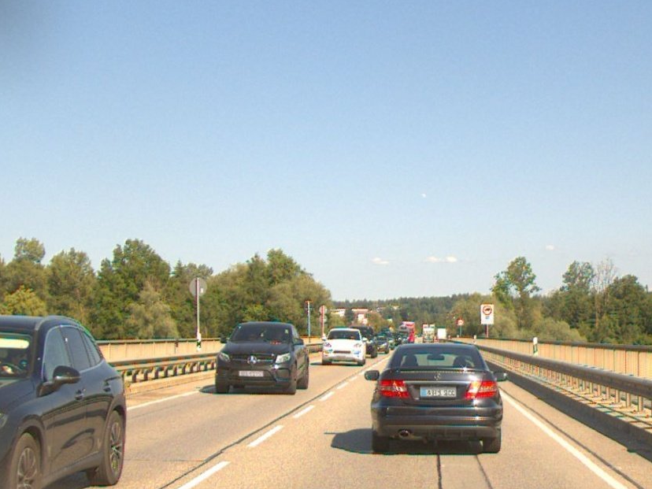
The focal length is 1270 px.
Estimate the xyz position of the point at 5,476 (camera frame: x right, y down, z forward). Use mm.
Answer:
(-2410, 1669, 9756)

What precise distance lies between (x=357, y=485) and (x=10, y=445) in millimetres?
4116

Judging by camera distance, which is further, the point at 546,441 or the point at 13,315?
the point at 546,441

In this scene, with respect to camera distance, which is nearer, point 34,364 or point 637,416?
point 34,364

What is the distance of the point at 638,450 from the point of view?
55.9 feet

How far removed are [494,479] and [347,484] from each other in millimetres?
1626

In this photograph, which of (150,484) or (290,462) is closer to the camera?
(150,484)

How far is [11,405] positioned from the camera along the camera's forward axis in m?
10.0

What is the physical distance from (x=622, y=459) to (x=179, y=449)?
5.77 meters

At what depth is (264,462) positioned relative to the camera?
15.2 meters

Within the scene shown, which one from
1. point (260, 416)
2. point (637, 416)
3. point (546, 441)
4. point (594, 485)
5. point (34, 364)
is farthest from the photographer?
point (260, 416)

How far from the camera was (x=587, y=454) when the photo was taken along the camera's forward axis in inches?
638

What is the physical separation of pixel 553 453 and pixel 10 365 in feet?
23.3

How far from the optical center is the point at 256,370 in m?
31.1

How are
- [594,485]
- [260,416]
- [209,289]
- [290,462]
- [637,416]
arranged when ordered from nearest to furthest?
[594,485]
[290,462]
[637,416]
[260,416]
[209,289]

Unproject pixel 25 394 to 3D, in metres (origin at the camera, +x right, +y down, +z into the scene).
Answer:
(-2.36, 1.14, 10.22)

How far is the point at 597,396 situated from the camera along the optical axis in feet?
89.5

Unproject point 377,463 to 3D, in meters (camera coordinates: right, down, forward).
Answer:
(0.61, 2.48, 15.04)

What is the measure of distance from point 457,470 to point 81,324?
4554 millimetres

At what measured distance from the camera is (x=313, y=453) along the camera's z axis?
53.4 ft

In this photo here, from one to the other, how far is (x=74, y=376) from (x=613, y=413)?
1350 centimetres

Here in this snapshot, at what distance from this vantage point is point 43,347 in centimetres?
1191

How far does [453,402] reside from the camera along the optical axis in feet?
49.8
